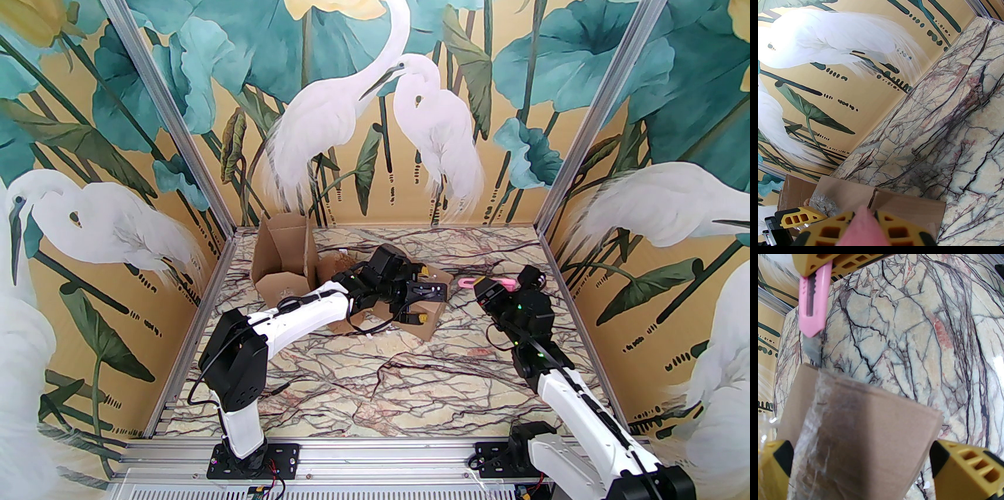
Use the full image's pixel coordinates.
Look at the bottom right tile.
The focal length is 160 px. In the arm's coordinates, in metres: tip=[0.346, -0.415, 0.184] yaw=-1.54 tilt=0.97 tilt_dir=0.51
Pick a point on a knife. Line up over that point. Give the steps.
Knife: at (813, 302)
Spot straight below the gripper: (915, 432)
Offset right in the picture ≈ -0.014 m
Offset up in the picture ≈ 0.097 m
Picture right, in the arm's axes = (cos(yaw), sin(yaw)) = (cos(-1.54), sin(-1.54)) = (0.031, -1.000)
Picture up, in the arm's axes = (-sin(yaw), cos(yaw)) = (1.000, 0.031)
Move = offset right * picture right + offset up * picture up = -0.014 * (0.031, -1.000) + 0.097 * (1.000, 0.031) = (0.097, 0.017) m
Goal = tip + move = (0.346, -0.415) + (0.097, 0.017) = (0.443, -0.398) m
Distance to move = sqrt(0.097^2 + 0.017^2) = 0.098 m
Already lined up (within 0.02 m)? 0.098 >= 0.02, so no
